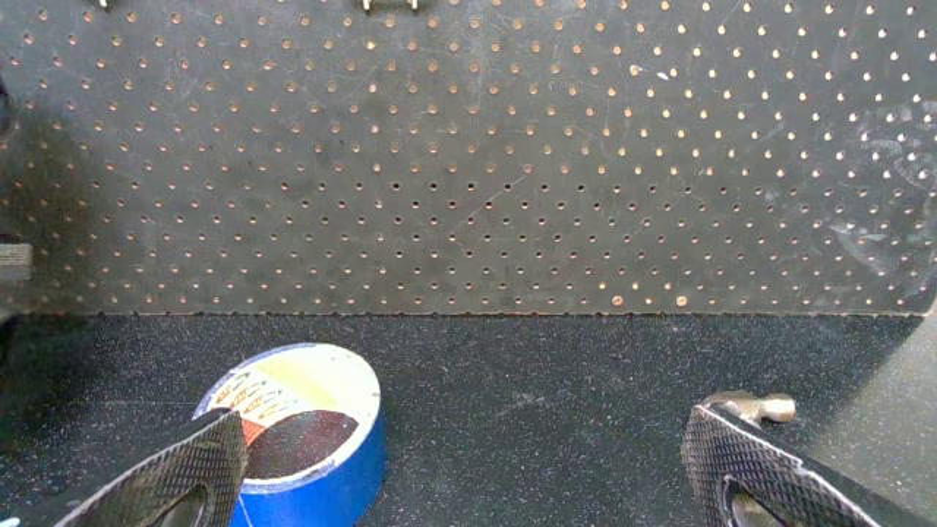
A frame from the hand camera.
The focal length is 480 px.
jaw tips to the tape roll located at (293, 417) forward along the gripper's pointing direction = 12.8 centimeters
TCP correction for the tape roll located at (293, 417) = 10.3 centimeters to the left, 13.4 centimeters down
